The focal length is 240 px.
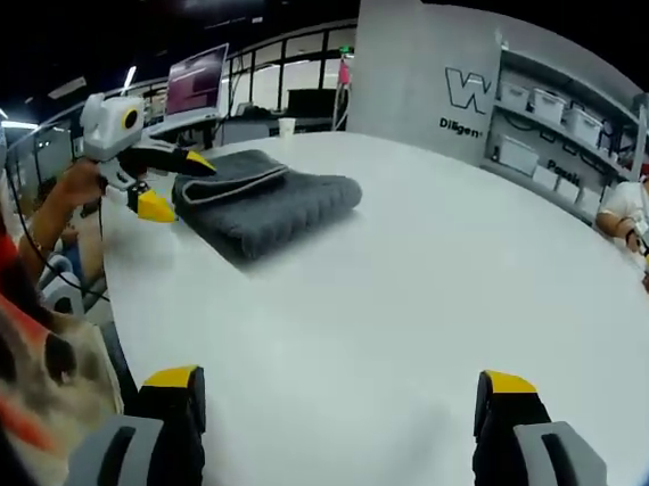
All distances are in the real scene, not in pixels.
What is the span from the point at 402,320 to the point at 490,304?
10.2 cm

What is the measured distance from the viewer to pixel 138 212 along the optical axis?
0.192 meters

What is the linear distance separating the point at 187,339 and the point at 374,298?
0.501 ft

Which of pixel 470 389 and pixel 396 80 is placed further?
pixel 396 80

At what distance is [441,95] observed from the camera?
2081 mm

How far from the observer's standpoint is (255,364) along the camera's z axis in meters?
0.137

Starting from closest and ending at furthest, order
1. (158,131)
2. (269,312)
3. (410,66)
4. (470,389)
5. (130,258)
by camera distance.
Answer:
(470,389) → (269,312) → (130,258) → (158,131) → (410,66)

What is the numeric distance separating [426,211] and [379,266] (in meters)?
0.189

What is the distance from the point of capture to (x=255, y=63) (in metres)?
4.086

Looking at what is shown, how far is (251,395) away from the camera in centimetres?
11.8

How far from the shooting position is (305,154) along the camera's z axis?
65.9 cm

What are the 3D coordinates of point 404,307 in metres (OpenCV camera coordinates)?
(0.067, 0.053, 0.187)

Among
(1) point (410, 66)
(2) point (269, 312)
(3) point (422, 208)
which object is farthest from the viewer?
(1) point (410, 66)

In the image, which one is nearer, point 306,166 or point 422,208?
point 422,208

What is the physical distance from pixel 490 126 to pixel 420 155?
6.294 ft

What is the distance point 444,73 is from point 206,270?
294.5cm

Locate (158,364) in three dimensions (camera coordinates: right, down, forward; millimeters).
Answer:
(-117, 81, 123)

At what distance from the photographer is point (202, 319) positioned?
16.3 centimetres

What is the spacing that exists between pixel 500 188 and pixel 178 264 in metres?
0.869

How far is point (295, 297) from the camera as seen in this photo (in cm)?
19.2

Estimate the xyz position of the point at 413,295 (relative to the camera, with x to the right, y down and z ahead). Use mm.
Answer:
(79, 46, 199)

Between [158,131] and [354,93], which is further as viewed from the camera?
[354,93]

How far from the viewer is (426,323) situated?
0.172 metres
